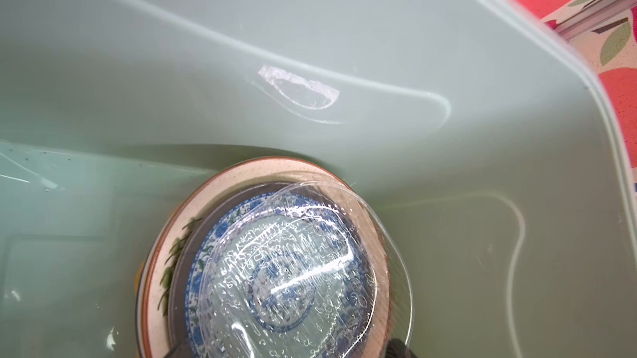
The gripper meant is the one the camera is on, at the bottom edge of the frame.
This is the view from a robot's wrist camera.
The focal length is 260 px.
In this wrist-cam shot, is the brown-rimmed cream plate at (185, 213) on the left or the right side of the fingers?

left

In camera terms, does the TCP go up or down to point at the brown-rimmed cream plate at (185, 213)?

up

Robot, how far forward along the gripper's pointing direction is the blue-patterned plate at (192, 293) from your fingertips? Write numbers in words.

six centimetres

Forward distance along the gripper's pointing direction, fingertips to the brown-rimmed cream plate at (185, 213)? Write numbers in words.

eight centimetres

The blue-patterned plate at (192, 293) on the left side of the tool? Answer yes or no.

yes

